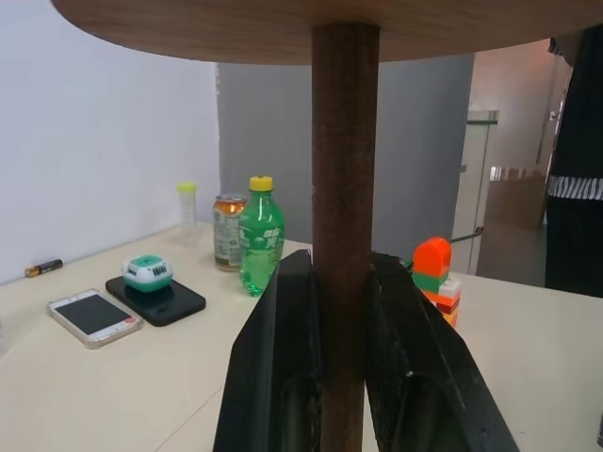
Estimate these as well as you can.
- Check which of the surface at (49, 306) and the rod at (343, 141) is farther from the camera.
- The surface at (49, 306)
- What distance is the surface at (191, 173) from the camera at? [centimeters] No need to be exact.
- 81 centimeters
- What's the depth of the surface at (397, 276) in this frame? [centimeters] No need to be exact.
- 8 centimeters
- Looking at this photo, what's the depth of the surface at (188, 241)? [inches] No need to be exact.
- 27 inches
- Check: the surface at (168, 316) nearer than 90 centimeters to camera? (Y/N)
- Y
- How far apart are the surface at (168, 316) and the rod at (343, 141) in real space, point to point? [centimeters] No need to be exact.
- 42 centimeters
